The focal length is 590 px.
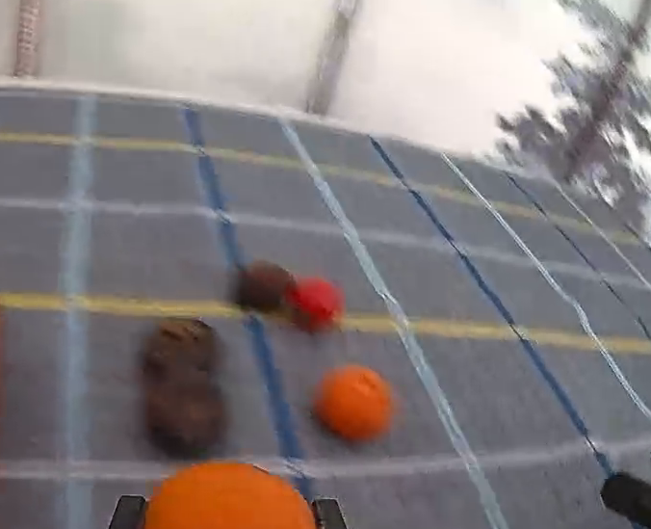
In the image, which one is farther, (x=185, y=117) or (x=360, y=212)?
(x=185, y=117)

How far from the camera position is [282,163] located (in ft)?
1.77

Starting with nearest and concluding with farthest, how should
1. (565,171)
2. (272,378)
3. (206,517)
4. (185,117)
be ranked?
(206,517), (272,378), (185,117), (565,171)

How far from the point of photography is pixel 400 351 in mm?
365

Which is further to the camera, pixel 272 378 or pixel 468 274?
pixel 468 274

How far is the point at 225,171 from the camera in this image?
490mm

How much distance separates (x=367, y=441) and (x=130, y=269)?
173mm

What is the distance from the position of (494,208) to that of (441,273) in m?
0.20

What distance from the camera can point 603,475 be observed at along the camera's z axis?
0.34 metres

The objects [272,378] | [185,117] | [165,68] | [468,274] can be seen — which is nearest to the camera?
[272,378]

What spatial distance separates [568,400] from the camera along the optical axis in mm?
388

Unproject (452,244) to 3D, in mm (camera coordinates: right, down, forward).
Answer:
(113, -20, 519)

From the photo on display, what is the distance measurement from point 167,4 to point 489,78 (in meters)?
0.55

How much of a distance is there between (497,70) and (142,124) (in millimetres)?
683

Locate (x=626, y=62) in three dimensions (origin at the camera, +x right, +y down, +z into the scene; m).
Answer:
(0.556, -0.383, 0.941)

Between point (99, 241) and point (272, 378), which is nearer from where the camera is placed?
point (272, 378)

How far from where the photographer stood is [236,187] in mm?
471

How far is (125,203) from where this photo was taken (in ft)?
1.32

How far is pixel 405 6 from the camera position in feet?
3.01

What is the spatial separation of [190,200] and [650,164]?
3.225ft

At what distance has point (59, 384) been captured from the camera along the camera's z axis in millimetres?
256

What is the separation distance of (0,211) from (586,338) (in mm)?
465

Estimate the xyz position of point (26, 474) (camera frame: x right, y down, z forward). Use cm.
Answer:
(-12.3, 8.5, 21.1)
